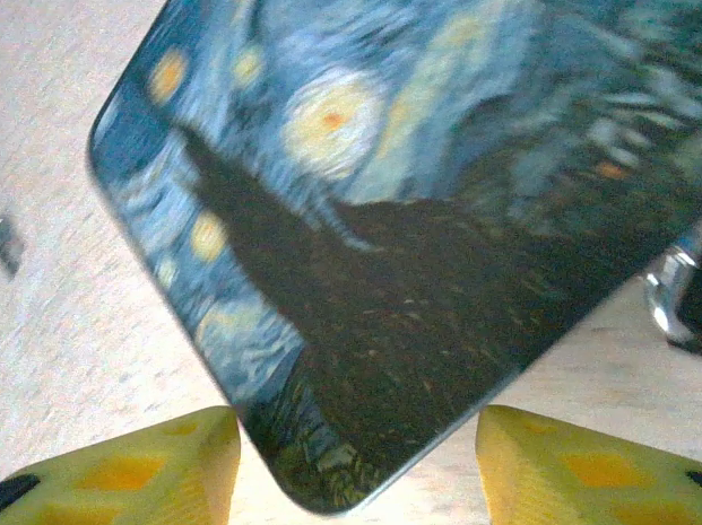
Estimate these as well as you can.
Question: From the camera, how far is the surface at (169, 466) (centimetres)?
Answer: That's 6.6 cm.

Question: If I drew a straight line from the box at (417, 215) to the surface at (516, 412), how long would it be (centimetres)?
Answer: Best guess: 4.2 cm.

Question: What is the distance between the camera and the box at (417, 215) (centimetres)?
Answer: Roughly 8.1 cm from the viewpoint.

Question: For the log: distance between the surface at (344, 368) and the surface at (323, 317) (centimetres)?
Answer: 1.1 cm

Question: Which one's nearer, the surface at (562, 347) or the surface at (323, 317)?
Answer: The surface at (323, 317) is nearer the lens.

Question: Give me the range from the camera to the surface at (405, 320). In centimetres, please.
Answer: It's 8.1 cm away.

